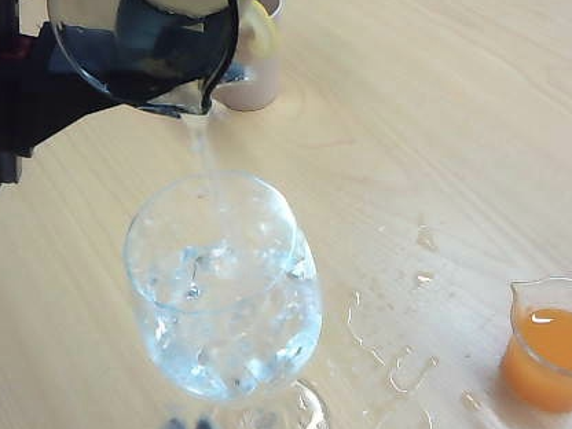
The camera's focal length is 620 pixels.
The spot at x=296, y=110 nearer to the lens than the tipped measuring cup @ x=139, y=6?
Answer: no
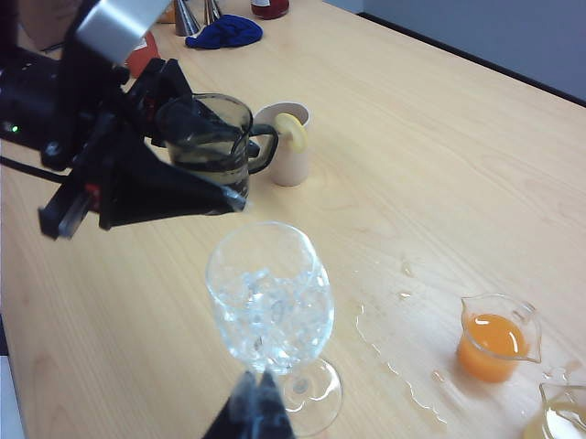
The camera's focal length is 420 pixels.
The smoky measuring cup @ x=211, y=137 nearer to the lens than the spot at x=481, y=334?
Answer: yes
